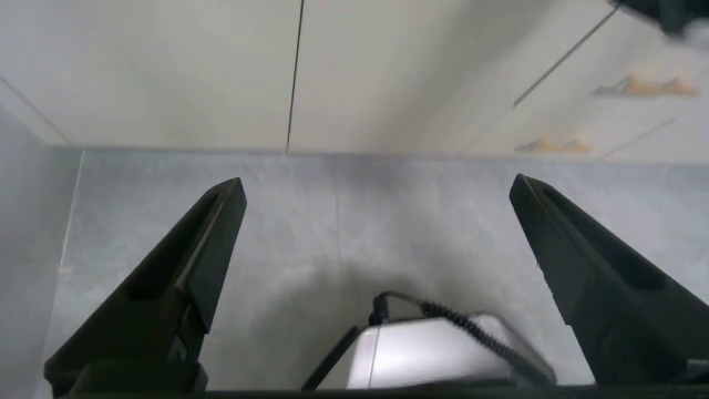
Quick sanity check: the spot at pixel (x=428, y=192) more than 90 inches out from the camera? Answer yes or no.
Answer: no
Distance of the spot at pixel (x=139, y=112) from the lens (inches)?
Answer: approximately 23.2 inches
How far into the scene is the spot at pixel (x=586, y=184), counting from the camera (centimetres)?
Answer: approximately 107.4 centimetres
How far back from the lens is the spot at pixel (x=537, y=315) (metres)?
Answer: approximately 0.870 metres
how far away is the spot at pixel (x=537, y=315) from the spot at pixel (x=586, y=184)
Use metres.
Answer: approximately 0.463 metres
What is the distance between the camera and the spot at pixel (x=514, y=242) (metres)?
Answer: approximately 0.940 metres
